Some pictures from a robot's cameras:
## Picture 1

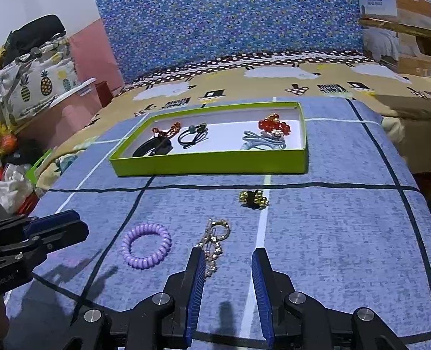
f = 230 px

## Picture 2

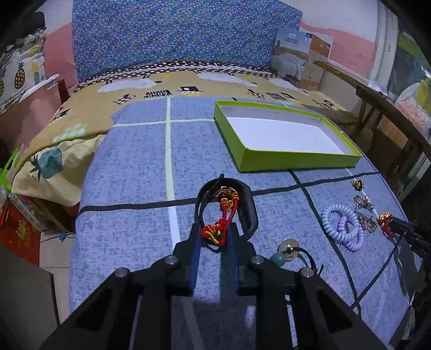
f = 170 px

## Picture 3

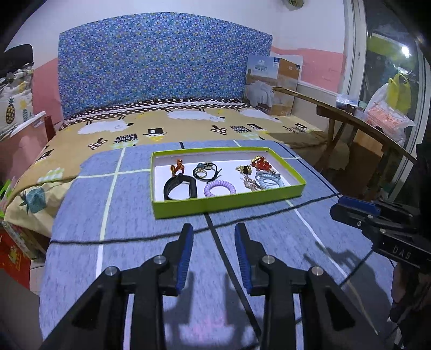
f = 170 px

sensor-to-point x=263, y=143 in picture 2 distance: 0.243m
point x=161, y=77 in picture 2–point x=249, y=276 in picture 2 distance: 0.977m
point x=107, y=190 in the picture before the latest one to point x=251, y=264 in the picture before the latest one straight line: 0.158m
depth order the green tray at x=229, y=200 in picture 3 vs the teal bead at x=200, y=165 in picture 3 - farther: The teal bead
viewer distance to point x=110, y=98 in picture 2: 0.497m
